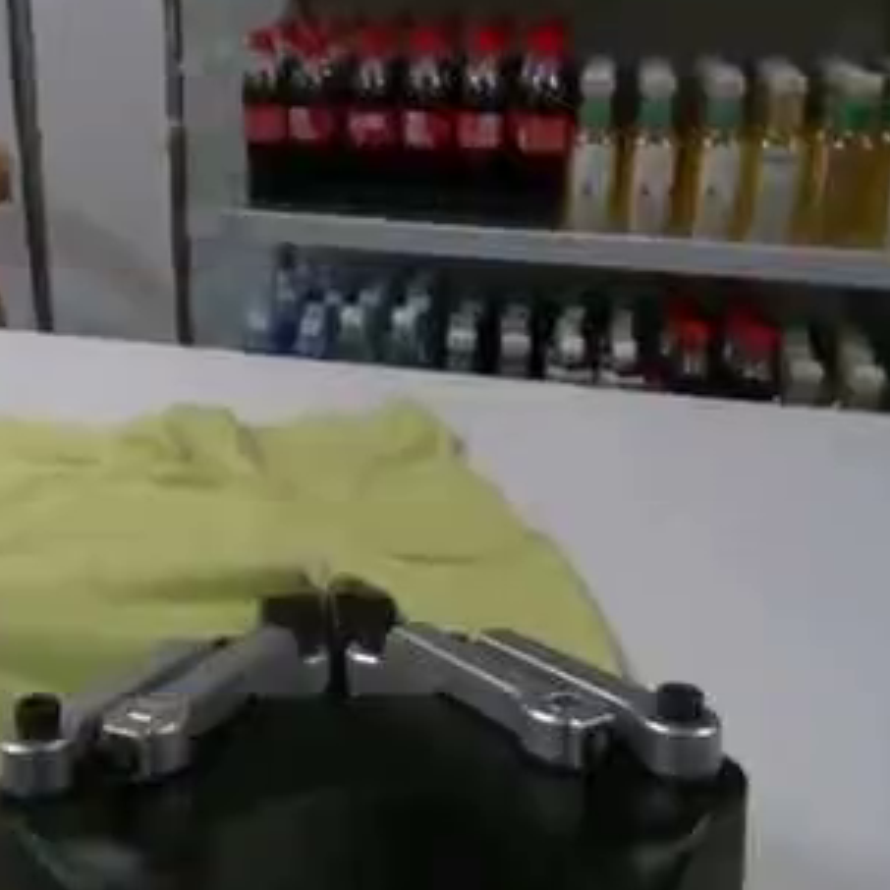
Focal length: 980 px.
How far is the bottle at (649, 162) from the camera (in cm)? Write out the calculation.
Real size ≈ 20.9 cm
Endpoints: (640, 234), (662, 61)
Size in pixels = √((662 - 640)² + (234 - 61)²) = 174 px
Depth = focal length · real size / size in pixels = 980 · 20.9 / 174 = 117.7 cm
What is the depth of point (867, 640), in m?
0.346
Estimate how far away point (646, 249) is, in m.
1.196
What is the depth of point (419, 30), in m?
1.276
